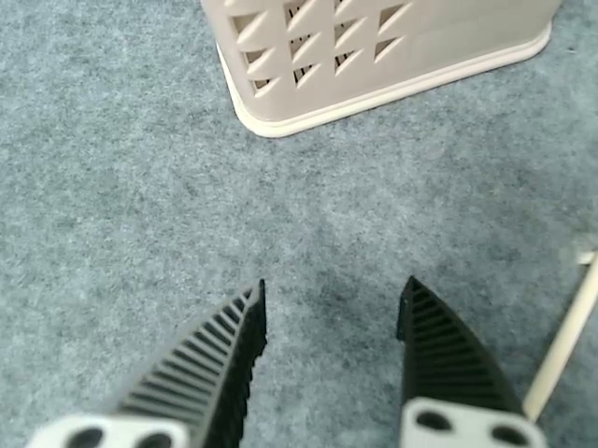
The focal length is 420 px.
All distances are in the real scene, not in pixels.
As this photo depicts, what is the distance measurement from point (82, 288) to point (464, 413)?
144 millimetres

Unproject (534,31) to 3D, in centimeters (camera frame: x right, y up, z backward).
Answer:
(9.8, 7.6, -17.1)

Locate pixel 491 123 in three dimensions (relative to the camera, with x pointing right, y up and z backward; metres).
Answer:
(0.079, 0.038, -0.167)

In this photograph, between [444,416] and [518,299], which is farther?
[518,299]

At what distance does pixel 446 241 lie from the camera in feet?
0.523

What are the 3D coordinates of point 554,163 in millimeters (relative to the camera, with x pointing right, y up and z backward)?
(101, 21, -162)

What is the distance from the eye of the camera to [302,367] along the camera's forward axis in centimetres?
15.3

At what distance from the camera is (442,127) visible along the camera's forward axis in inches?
6.61

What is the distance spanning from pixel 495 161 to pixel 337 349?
0.093 meters

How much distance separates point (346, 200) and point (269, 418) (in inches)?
3.31

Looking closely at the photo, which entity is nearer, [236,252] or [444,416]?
[444,416]

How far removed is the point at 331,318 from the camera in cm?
15.6

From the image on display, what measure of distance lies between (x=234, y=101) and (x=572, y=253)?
0.468 feet

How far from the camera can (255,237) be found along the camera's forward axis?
0.542 ft

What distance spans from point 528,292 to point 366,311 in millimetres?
58

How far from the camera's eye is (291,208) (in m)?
0.165

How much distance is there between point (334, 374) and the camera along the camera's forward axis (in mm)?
151

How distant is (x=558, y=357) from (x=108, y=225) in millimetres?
171

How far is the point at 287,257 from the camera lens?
0.162 metres

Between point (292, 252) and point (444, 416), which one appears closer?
point (444, 416)

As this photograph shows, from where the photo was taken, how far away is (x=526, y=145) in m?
0.164
